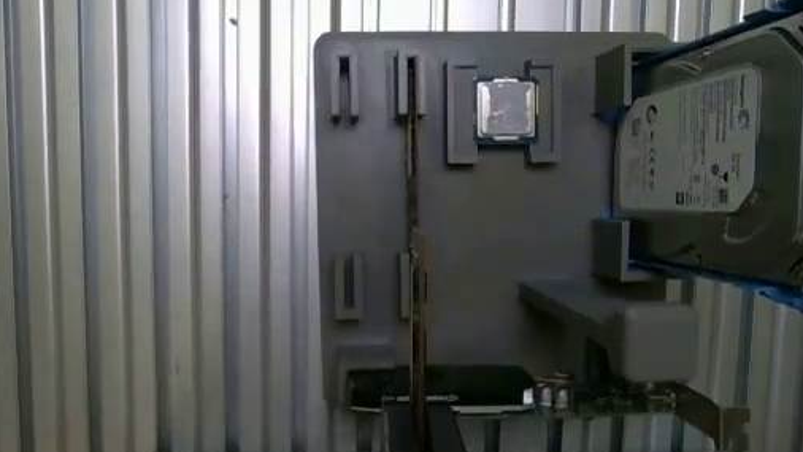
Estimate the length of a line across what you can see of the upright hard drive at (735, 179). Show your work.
Actual size ~ 9.9 cm
Edge pixels: (730, 275), (744, 33)
Apparent size = sqrt((744 - 730)**2 + (275 - 33)**2) = 242 px
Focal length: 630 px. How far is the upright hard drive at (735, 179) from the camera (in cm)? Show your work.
Distance = focal length * actual size / apparent size = 630 * 9.9 / 242 = 25.8 cm
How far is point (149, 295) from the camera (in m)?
0.36
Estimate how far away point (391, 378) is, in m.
0.32
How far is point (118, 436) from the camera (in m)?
0.37
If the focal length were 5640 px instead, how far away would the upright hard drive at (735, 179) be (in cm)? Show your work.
Distance = focal length * actual size / apparent size = 5640 * 9.9 / 242 = 230.7 cm
